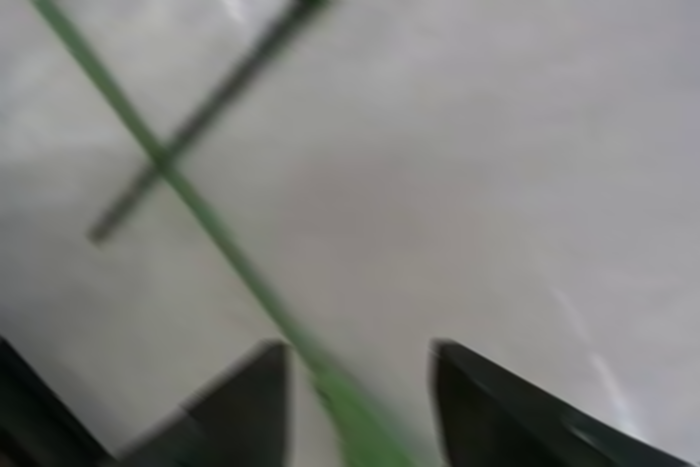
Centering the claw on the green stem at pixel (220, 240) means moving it 41 mm to the left and 4 mm up.
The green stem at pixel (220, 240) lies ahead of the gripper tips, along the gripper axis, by 80 mm.
